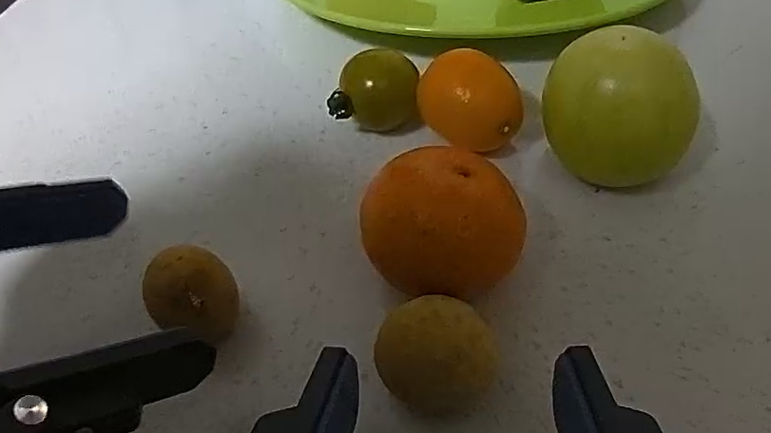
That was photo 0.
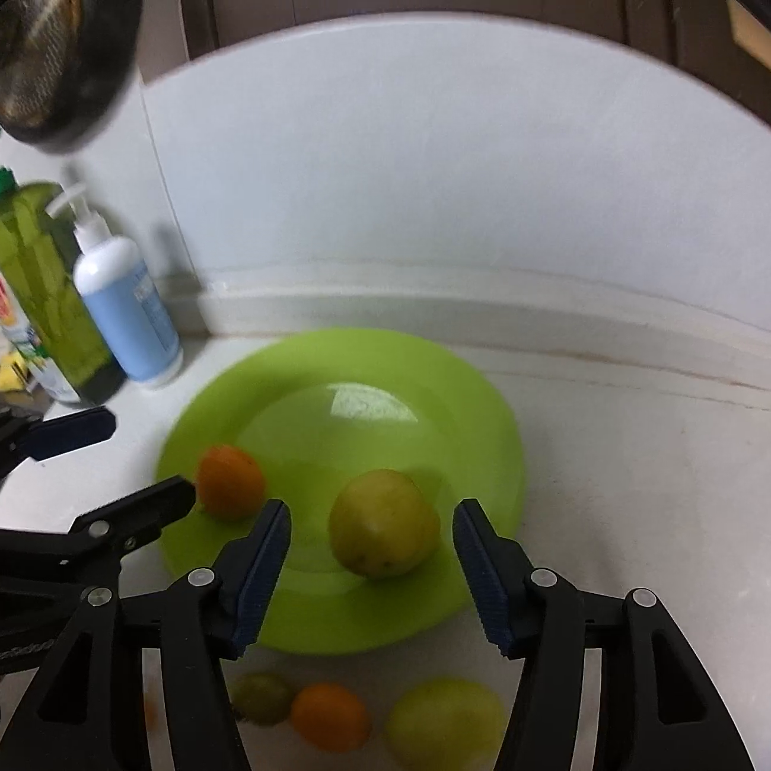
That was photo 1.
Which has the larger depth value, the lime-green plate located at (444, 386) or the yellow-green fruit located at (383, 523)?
lime-green plate

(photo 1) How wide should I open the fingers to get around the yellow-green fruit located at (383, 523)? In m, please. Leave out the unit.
0.047

